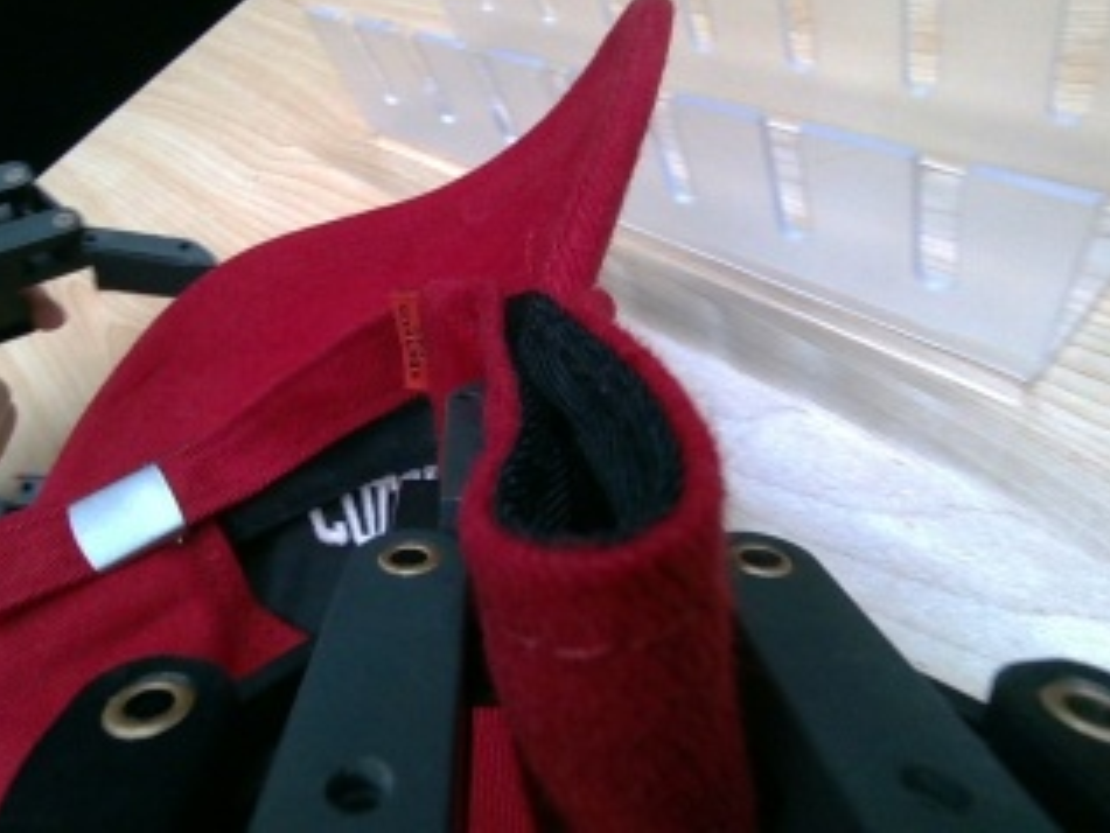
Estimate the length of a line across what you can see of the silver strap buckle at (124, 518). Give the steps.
Actual span ≈ 2.3 cm
Edges: (79, 541), (173, 495)
Span in pixels = √((173 − 79)² + (541 − 495)²) = 105 px
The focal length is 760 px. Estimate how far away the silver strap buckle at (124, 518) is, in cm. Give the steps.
Distance = focal length × actual span / span in pixels = 760 × 2.3 / 105 = 16.6 cm
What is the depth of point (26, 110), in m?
0.64
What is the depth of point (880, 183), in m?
0.18
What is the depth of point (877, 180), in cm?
17.7
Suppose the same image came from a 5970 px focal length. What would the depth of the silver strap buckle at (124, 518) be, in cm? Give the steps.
Distance = focal length × actual span / span in pixels = 5970 × 2.3 / 105 = 130.8 cm
